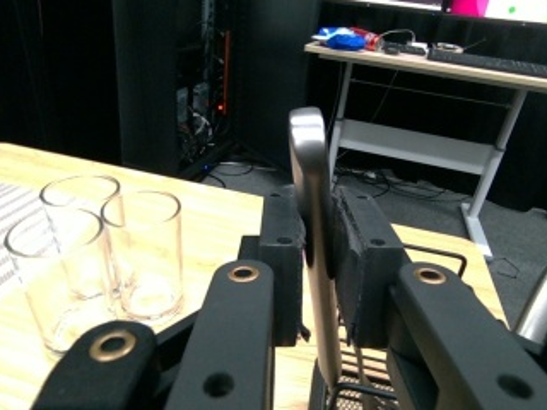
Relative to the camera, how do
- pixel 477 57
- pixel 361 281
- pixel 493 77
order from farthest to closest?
pixel 477 57
pixel 493 77
pixel 361 281

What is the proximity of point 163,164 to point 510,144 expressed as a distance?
1.68 metres

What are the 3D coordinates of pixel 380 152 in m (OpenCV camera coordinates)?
(0.528, -0.257, 1.814)

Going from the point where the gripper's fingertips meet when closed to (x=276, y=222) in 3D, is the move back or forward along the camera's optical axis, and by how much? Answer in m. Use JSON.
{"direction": "back", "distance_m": 0.025}

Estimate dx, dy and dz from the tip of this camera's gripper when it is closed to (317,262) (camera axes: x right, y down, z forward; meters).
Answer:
(-0.001, 0.008, -0.019)

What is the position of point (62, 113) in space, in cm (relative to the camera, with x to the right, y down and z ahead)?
(-82.5, -35.8, 147.2)

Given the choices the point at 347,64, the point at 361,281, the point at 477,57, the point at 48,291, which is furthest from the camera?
the point at 347,64

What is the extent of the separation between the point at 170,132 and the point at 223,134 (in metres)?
0.51

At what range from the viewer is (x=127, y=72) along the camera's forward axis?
4.625ft

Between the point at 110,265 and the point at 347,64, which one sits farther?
the point at 347,64

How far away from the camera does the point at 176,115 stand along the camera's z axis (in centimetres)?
158.5

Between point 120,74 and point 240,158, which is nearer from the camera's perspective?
point 120,74

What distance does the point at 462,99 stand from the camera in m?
1.68

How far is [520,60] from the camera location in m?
1.60

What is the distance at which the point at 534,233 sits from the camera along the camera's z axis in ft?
5.78

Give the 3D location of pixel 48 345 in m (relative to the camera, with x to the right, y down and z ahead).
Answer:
(-0.177, 0.112, 0.297)

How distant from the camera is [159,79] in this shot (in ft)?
4.88

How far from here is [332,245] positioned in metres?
0.09

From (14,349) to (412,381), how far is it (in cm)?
34.8

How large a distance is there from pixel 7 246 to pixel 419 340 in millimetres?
273

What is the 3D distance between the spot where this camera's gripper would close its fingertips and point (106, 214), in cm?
24.1

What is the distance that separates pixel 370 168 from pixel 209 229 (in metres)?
1.84

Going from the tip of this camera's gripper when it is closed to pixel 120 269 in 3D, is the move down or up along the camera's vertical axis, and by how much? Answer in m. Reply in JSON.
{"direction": "down", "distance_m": 0.045}

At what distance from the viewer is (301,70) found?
155.9 centimetres

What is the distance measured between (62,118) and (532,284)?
196.2cm

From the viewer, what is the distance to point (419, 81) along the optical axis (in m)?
1.73

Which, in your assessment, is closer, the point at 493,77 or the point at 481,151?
the point at 493,77
